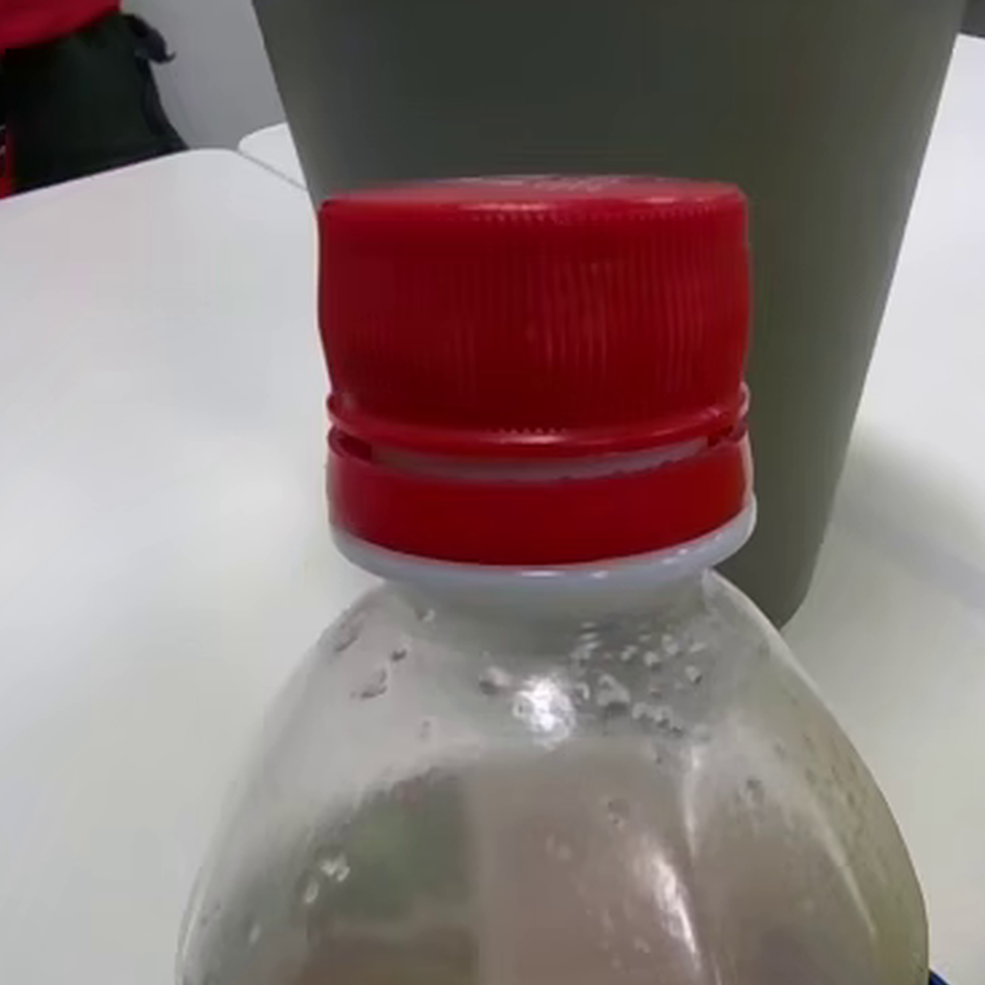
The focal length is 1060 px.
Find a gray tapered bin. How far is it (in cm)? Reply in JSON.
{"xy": [806, 20], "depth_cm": 21.7}
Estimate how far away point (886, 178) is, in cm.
26.9
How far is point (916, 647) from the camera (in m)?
0.38
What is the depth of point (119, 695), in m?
0.38
